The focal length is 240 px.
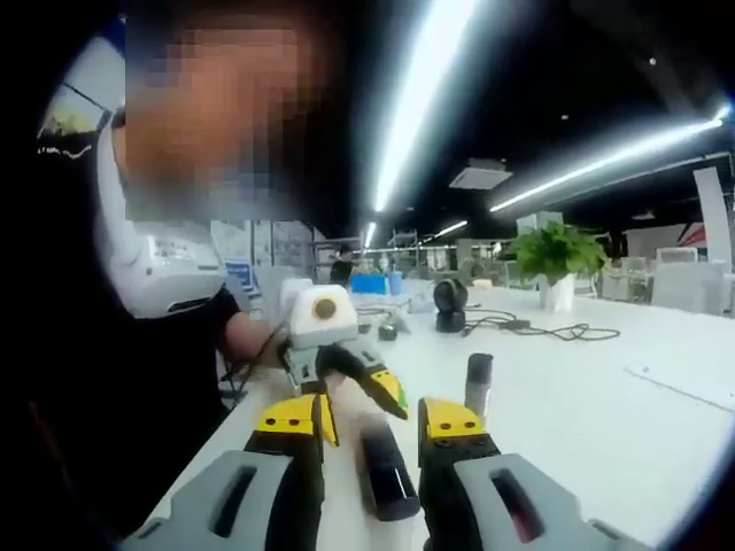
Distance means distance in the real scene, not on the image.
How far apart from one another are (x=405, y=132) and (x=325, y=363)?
10.899ft

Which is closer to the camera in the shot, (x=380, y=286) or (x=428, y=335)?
(x=428, y=335)

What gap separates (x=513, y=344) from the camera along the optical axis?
45.4 centimetres

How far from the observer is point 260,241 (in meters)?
3.304

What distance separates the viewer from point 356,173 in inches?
161.59

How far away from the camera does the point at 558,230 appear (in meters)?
0.633

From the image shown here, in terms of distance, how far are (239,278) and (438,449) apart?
2873 mm

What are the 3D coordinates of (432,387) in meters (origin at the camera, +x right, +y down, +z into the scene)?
(0.077, 0.151, 0.328)

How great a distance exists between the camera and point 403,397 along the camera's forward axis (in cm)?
18.2

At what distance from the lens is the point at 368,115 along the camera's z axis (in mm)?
2490

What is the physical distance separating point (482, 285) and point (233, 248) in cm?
272.0

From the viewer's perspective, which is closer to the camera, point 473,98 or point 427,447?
point 427,447

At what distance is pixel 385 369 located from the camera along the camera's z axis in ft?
0.698

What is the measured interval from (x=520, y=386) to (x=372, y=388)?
0.750ft

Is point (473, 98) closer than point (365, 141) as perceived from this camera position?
Yes

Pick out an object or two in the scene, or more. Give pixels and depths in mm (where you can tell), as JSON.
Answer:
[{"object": "table", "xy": [620, 390]}, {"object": "potted plant", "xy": [556, 258], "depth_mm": 646}, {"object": "dark glossy cylinder", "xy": [386, 471], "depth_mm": 143}]

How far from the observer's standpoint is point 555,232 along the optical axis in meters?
0.646

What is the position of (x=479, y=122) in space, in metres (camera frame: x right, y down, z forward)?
(1.296, -2.109, 2.464)
